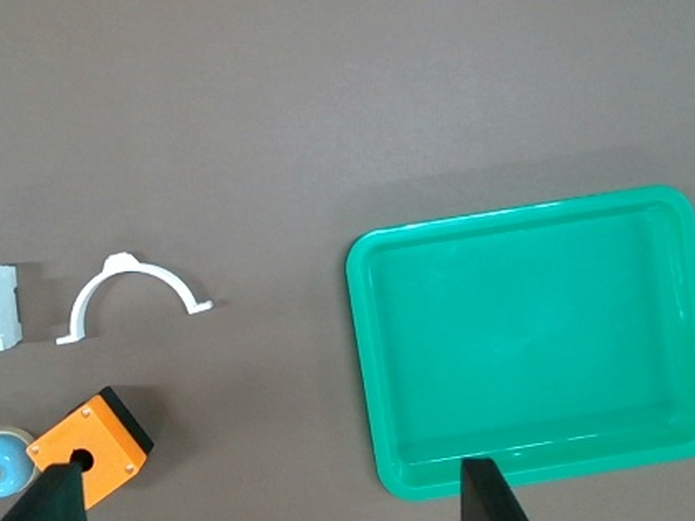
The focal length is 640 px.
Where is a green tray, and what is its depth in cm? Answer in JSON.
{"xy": [533, 336], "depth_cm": 62.9}
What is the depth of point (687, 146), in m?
0.619
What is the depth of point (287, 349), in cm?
62.9
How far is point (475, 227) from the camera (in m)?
0.607
